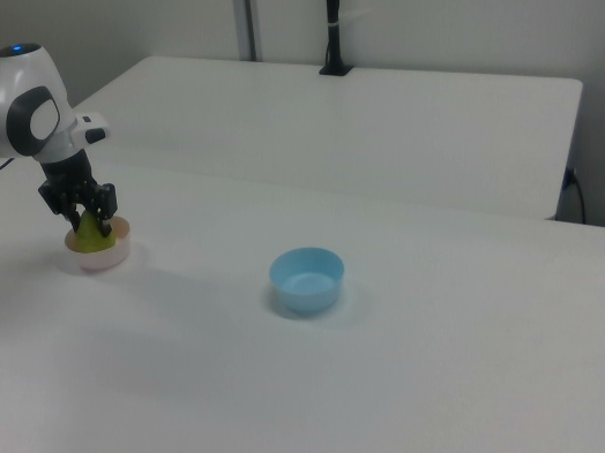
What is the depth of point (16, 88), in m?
0.992
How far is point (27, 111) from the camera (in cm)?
98.0
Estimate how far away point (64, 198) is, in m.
1.194
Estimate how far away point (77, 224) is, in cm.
125.5
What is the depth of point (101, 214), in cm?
120.3
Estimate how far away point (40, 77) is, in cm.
102.9
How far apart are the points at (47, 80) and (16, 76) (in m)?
0.053
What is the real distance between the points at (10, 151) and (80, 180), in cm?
17.5
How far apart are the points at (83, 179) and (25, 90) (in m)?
0.201
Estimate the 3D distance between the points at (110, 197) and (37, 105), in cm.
23.8
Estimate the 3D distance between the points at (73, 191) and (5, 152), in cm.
20.2
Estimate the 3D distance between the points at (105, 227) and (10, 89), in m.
0.321
